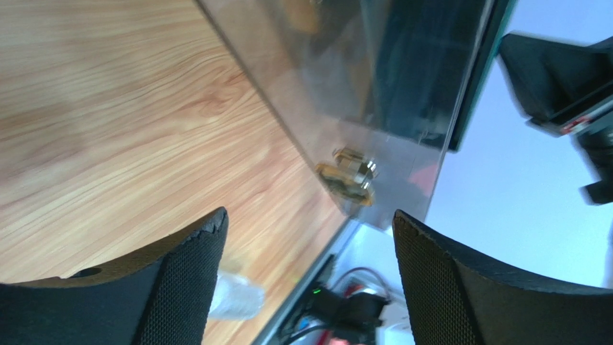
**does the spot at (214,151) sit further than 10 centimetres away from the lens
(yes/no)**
yes

